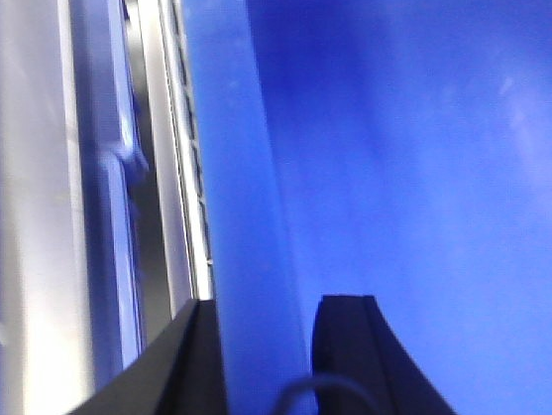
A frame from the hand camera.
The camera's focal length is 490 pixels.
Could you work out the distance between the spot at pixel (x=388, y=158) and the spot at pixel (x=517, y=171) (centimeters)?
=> 7.4 cm
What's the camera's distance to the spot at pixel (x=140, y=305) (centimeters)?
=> 26.2 cm
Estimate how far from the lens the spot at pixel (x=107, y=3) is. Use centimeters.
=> 30.1 cm
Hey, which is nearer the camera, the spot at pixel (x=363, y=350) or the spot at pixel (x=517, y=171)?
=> the spot at pixel (x=363, y=350)
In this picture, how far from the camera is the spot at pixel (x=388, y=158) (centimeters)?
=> 27.9 cm
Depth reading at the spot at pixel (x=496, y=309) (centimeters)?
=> 26.1 cm
